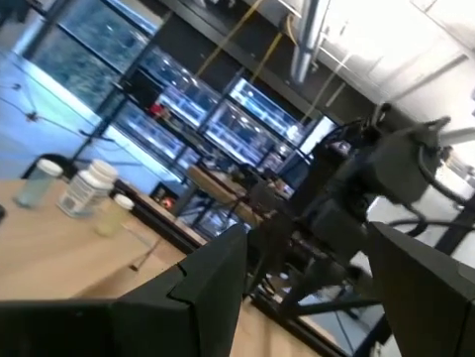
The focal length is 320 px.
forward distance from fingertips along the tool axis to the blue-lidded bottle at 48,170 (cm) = 28
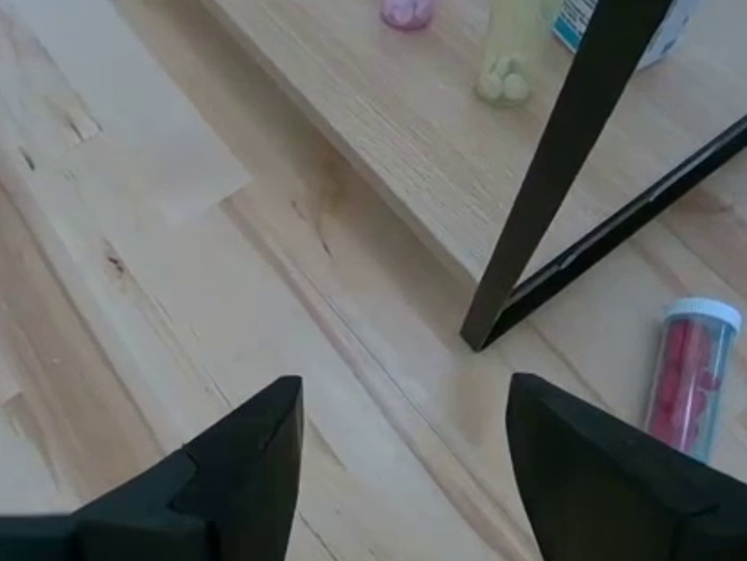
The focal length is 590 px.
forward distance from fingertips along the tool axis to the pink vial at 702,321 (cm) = 11
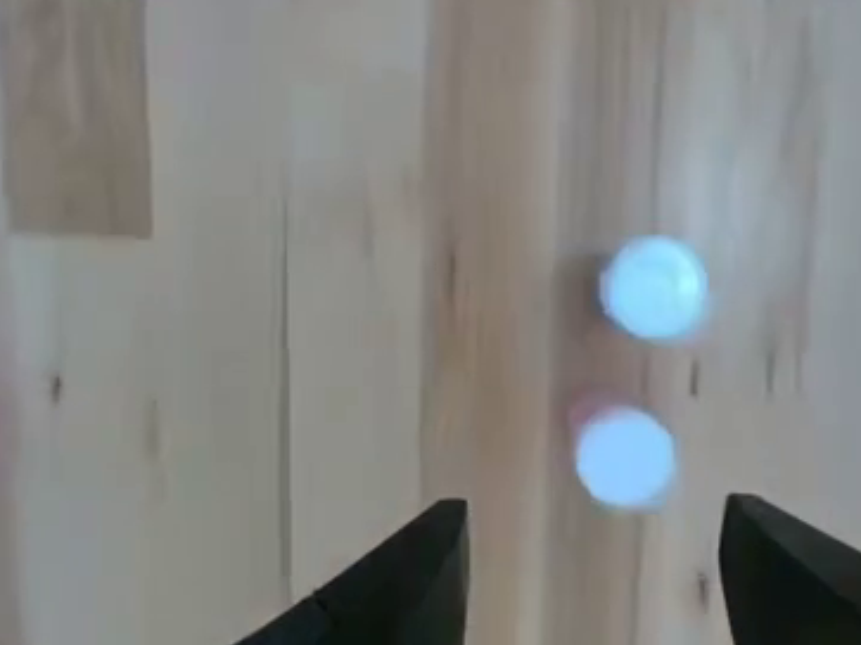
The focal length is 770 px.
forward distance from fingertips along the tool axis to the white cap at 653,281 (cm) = 10
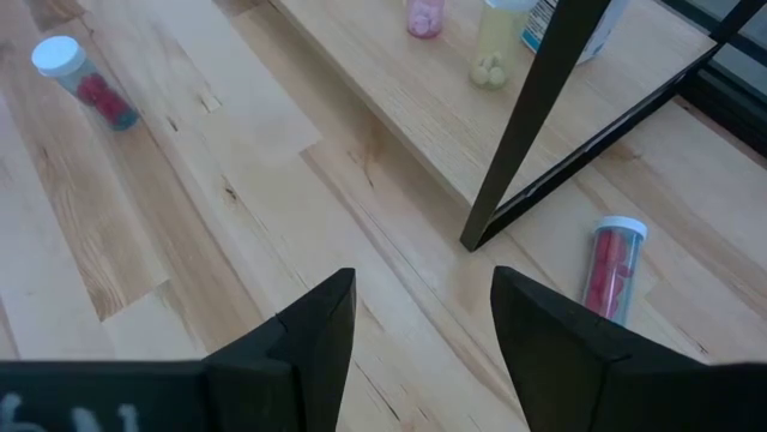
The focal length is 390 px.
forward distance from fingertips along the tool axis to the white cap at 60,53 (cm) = 15
